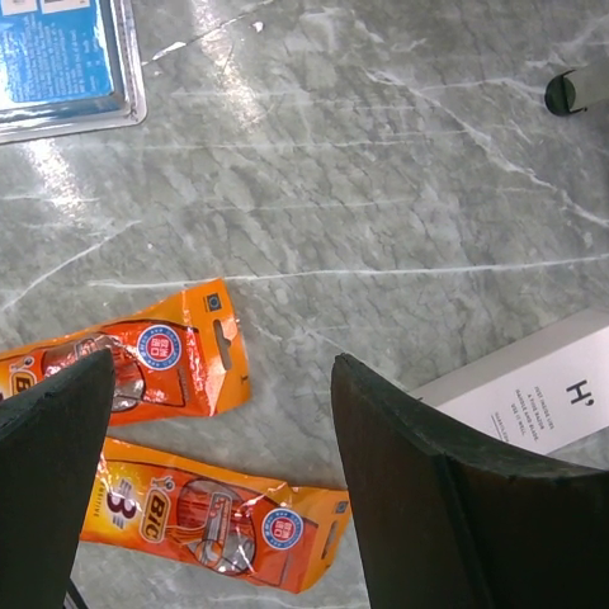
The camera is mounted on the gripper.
| range to the box seen at <558, 386> from gripper tips (millimetres) | 228 |
| end effector tip to the orange packet seen at <265, 532> distance (millimetres) | 195 |
